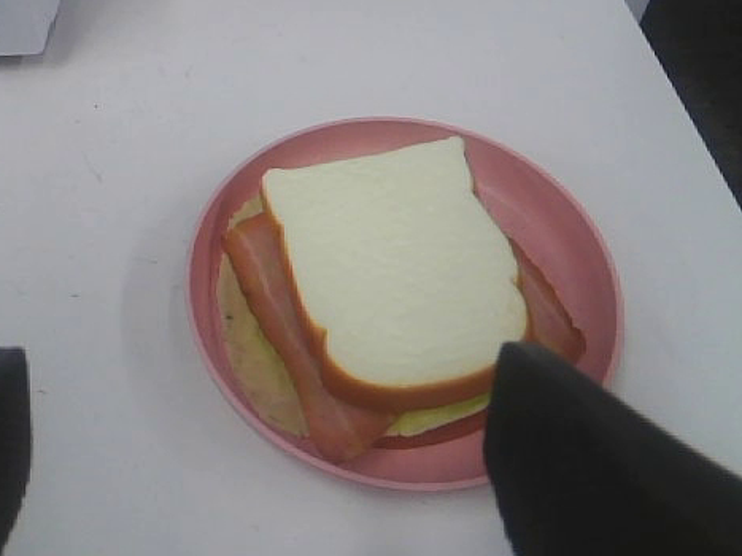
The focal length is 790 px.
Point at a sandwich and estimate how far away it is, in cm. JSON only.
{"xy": [374, 289], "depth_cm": 35.6}
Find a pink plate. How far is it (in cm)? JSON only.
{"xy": [536, 212], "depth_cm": 42.2}
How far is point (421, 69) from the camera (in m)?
0.527
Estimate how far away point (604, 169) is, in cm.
46.5
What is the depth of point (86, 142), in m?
0.493
